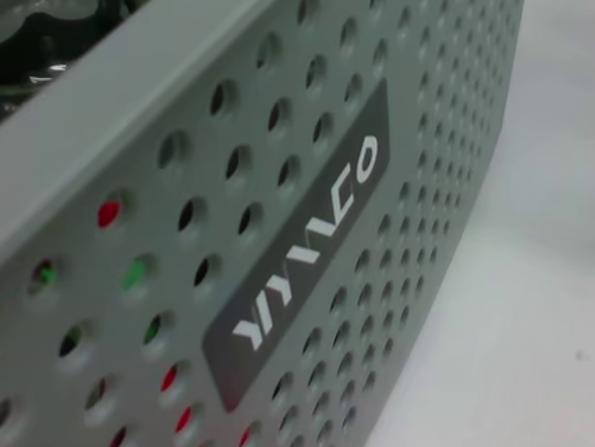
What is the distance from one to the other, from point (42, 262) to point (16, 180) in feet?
0.06

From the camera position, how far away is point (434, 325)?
0.24 meters

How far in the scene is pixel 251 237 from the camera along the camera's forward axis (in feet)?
0.38

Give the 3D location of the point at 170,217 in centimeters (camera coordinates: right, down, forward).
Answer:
(-1.4, -0.1, 9.6)

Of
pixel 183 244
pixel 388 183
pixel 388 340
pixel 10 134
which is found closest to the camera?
pixel 10 134

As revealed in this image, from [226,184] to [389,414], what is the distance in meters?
0.14

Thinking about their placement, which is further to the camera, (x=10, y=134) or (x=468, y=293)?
(x=468, y=293)

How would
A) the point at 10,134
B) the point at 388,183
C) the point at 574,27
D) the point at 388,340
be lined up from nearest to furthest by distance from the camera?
the point at 10,134 → the point at 388,183 → the point at 388,340 → the point at 574,27

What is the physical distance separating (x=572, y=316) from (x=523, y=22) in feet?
0.47

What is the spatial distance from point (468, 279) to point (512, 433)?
50 millimetres

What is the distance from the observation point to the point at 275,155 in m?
0.11

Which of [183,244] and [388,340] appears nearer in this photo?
[183,244]

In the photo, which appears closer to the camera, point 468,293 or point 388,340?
point 388,340

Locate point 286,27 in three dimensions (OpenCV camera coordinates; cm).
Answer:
(-0.1, -2.5, 10.7)

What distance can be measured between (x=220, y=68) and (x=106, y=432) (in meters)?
0.04

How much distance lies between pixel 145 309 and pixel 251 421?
0.04 m

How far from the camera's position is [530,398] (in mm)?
226

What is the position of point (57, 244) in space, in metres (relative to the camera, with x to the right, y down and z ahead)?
(-0.023, 0.002, 0.081)

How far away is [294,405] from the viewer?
15.1 centimetres

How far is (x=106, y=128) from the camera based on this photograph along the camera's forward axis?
7.0 centimetres

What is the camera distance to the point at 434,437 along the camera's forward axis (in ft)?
0.72

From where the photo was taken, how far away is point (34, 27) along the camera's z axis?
301 millimetres

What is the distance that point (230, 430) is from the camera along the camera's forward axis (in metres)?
0.13
